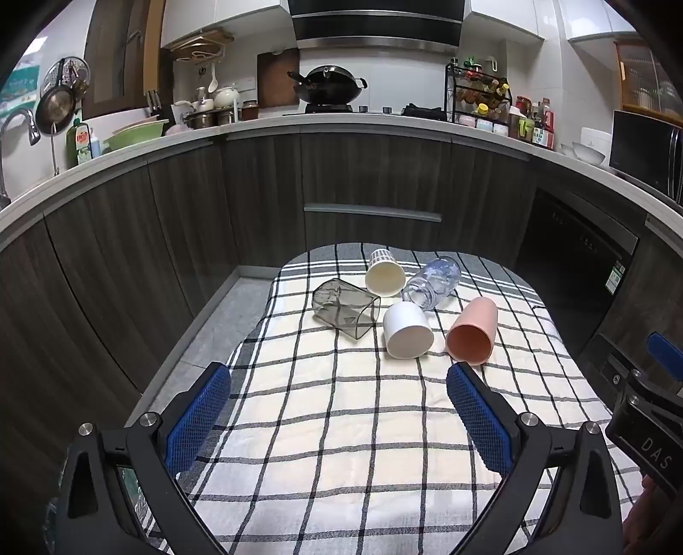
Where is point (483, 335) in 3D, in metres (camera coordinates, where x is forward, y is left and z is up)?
(0.355, -0.223, -0.069)

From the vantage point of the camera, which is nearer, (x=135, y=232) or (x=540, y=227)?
(x=135, y=232)

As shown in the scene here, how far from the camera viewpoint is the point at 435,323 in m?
0.426

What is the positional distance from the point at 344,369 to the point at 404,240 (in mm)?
865

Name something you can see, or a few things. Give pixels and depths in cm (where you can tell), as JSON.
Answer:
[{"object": "checked cloth", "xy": [342, 427], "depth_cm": 27.8}, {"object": "cream paper cup", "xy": [384, 276], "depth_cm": 46.5}, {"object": "white cup", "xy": [408, 331], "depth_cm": 33.4}, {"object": "pink cup", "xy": [472, 337], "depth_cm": 36.1}, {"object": "smoky grey square cup", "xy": [346, 308], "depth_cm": 37.7}, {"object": "clear glass jar", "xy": [433, 282]}]

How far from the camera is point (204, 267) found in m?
1.022

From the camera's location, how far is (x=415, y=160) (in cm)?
89.4

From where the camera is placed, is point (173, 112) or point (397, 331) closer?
point (397, 331)

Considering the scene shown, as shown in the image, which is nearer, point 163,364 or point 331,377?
point 331,377

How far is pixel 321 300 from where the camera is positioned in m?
0.400

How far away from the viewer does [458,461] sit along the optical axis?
0.230 m

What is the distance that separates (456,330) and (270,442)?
0.294m

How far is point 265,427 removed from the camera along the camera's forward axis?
0.899ft

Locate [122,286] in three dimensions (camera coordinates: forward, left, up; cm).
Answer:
(58.1, 63.7, 1.0)

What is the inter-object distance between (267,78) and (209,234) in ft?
3.428

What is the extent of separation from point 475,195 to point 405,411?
0.953 m

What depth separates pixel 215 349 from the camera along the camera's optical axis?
0.974m

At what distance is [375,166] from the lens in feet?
3.077
